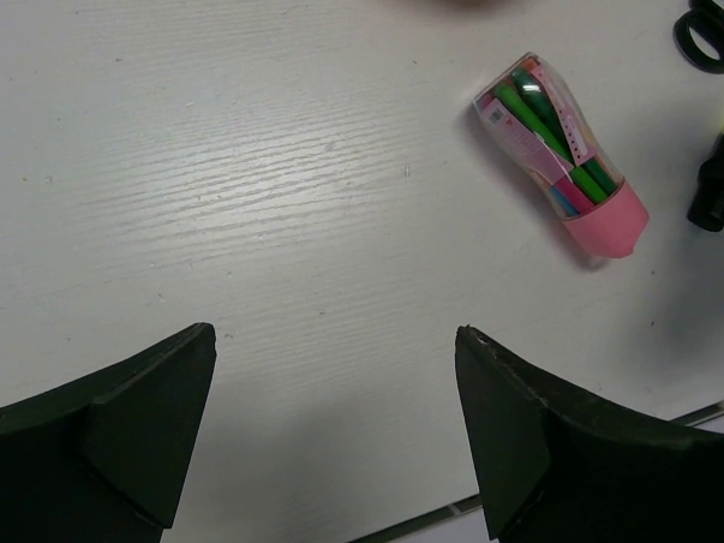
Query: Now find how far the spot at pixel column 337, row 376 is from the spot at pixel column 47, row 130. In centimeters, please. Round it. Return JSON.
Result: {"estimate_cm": 21}
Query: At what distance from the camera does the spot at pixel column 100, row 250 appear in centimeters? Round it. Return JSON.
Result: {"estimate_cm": 25}
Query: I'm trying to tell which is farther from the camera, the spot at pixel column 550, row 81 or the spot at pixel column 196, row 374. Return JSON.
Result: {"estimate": "spot at pixel column 550, row 81"}
